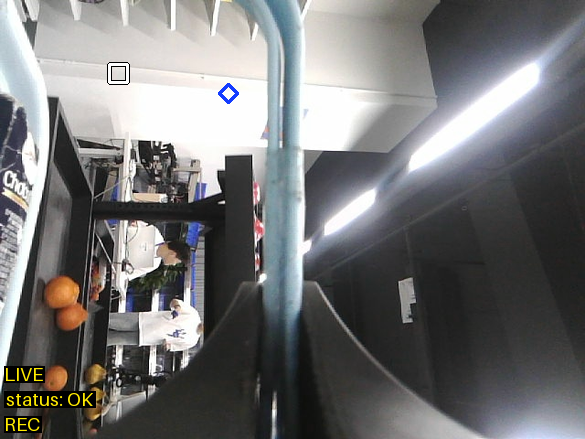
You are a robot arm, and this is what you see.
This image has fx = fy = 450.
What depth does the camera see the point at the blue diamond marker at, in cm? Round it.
332 cm

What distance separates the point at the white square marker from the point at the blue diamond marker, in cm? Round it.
76 cm

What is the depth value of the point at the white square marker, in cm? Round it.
313 cm

